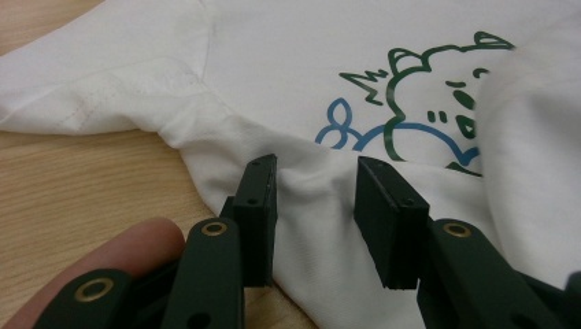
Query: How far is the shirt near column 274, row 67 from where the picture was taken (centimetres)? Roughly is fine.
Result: Roughly 15 cm
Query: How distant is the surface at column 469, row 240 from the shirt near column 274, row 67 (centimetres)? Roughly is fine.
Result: Roughly 12 cm
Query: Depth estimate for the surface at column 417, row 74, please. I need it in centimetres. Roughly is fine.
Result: Roughly 15 cm
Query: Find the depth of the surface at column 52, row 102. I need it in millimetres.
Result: Roughly 112 mm
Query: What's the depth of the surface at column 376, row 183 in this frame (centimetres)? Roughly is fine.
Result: Roughly 8 cm
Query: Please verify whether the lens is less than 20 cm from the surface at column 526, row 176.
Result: Yes
